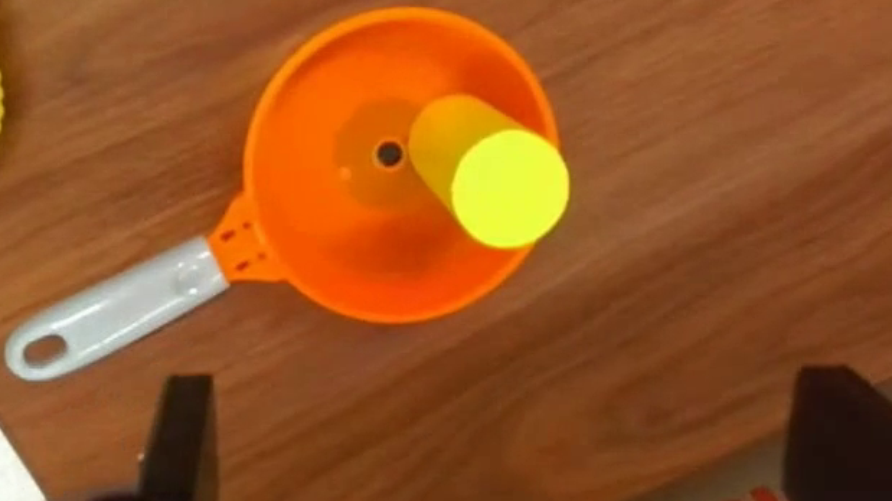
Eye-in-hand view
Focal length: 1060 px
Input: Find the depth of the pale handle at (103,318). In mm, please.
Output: 296mm
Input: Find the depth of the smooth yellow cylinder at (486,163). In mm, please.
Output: 256mm
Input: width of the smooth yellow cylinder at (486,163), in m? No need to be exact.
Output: 0.03m
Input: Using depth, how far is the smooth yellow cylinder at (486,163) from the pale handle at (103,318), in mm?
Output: 115mm
